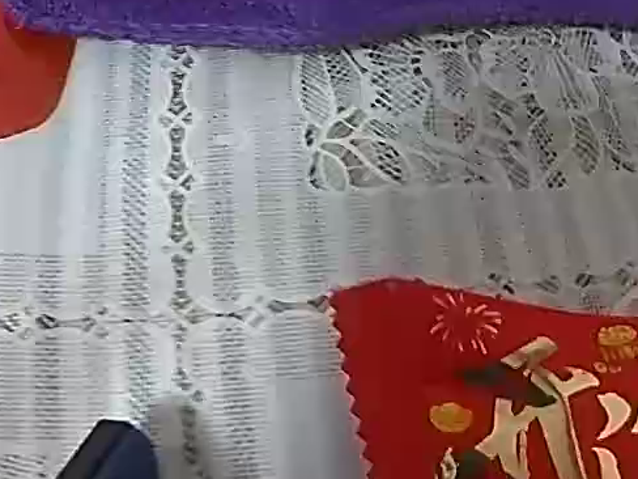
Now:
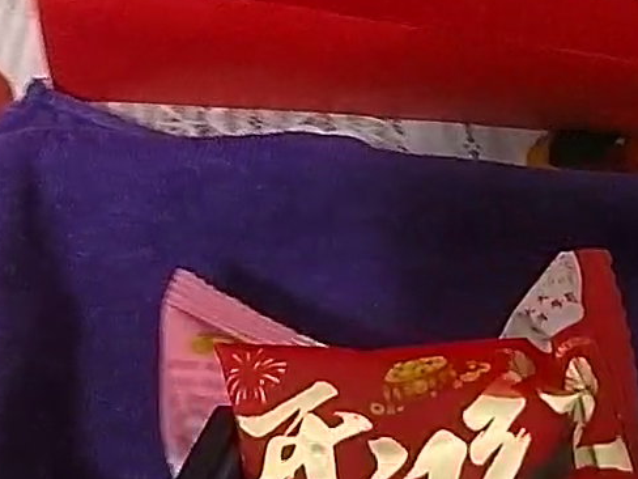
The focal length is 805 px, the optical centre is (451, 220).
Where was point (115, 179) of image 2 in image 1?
out of view
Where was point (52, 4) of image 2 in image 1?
out of view
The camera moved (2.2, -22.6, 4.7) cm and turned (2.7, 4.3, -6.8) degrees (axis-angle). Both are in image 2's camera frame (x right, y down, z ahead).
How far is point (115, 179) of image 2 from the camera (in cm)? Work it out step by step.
In image 1: out of view, so can't triangulate
Depth ≈ 17.7 cm
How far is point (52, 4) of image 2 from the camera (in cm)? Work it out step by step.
In image 1: out of view, so can't triangulate
Depth ≈ 18.6 cm
